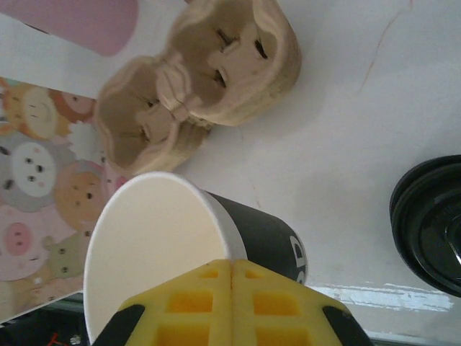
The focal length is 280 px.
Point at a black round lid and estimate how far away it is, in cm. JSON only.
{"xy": [426, 196], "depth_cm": 17.9}
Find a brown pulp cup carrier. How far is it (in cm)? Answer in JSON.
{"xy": [229, 61], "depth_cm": 27.1}
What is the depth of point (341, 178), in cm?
26.2
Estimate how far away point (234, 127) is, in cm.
31.5
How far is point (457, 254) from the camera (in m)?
0.17
